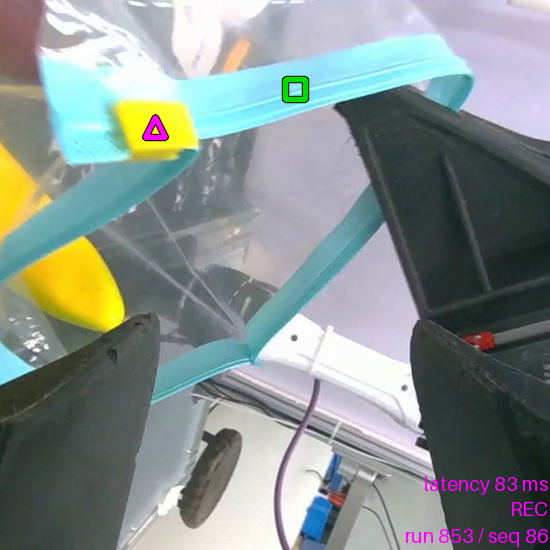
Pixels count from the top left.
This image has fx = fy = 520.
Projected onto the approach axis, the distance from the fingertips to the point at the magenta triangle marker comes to 1.4 centimetres.
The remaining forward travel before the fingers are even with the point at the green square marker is 4.1 centimetres.
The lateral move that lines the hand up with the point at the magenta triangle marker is 2.7 centimetres to the left.
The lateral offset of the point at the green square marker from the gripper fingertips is 0.4 centimetres to the right.
